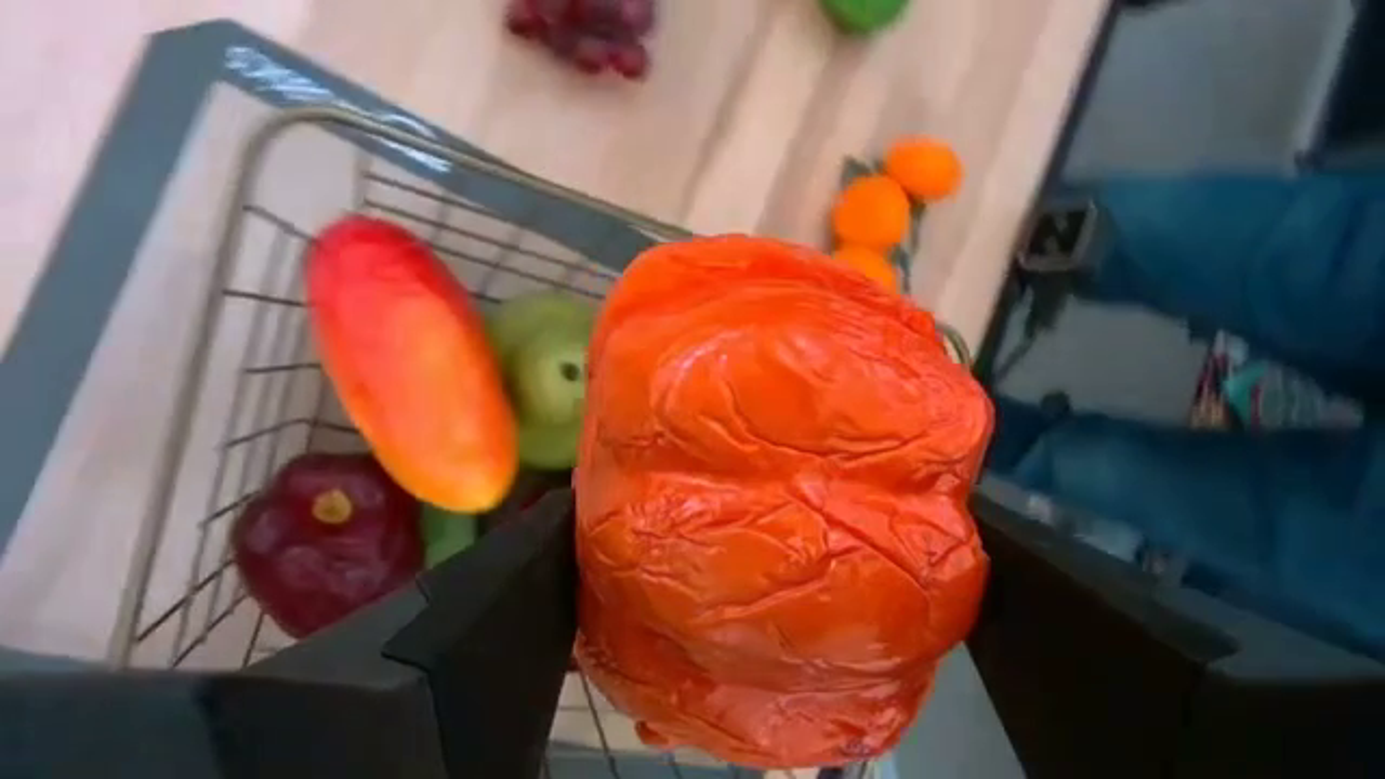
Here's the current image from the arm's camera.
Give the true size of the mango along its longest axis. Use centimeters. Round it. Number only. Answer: 12
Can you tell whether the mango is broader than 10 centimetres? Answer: Nope
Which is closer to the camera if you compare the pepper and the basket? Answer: pepper
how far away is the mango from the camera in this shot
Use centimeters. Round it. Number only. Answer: 24
